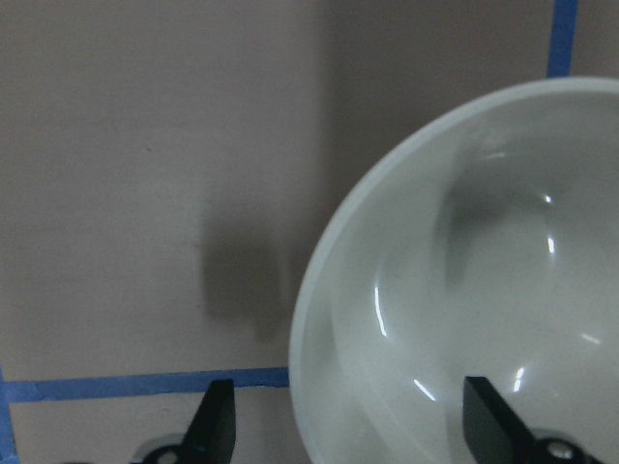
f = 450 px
> distance from camera to pixel (x=276, y=70) in inches? Use a full sentence.
The estimated depth of pixel (x=276, y=70) from the camera is 6.8 in.
> I want to know how far the bowl seen at (x=464, y=291) is from the camera. Answer in inches. Use a full sentence.
Measured from the camera, the bowl seen at (x=464, y=291) is 7.6 in away.
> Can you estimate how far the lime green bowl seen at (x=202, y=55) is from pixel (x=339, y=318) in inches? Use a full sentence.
I don't see any lime green bowl in this image.
> Tell me the distance from the viewpoint to pixel (x=300, y=74). Answer in inches. Use a full sentence.
Pixel (x=300, y=74) is at a depth of 6.8 in.
